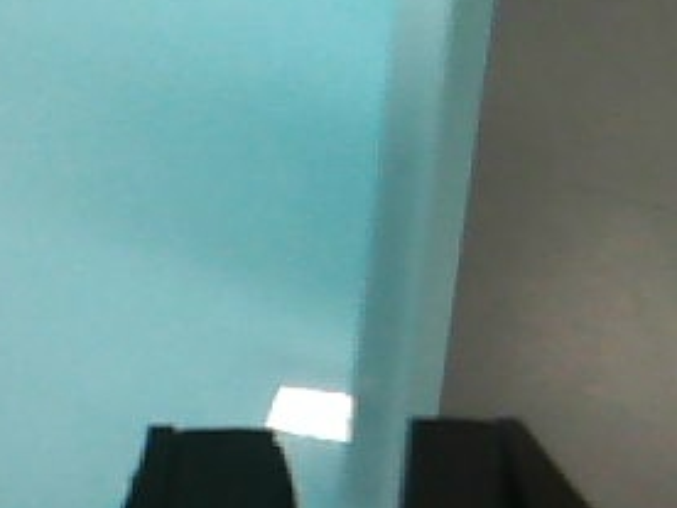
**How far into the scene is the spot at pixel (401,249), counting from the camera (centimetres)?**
About 16.1 cm.

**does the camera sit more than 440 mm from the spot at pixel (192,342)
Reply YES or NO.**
NO.

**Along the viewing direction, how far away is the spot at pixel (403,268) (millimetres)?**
About 157 mm.

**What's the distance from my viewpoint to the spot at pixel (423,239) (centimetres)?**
About 15.5 cm.

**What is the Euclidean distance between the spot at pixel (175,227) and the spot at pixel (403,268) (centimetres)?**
About 7.6 cm.

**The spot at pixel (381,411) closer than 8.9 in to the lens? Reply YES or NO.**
YES.

